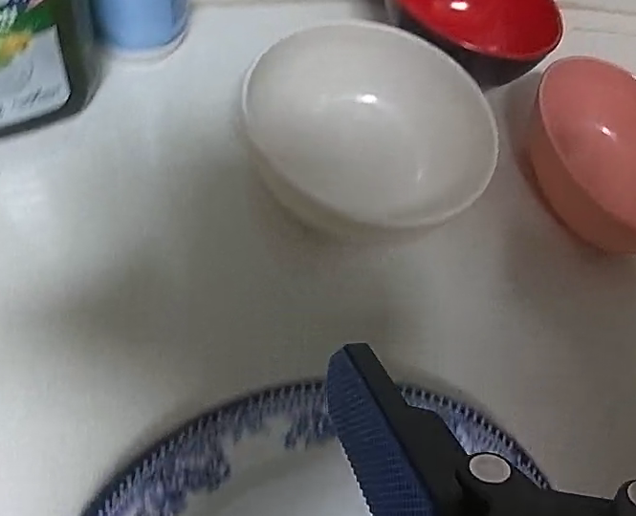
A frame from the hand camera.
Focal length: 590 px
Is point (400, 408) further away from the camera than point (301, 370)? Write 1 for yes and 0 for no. 0
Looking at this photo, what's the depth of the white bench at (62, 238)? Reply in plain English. Relative to the camera, the white bench at (62, 238) sits at a depth of 26.9 cm.
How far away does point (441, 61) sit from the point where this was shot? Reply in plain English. The z-distance from the camera to point (441, 61) is 30.1 cm.
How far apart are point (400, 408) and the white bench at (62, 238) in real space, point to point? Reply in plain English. From point (400, 408) to the white bench at (62, 238) it is 22.3 cm.
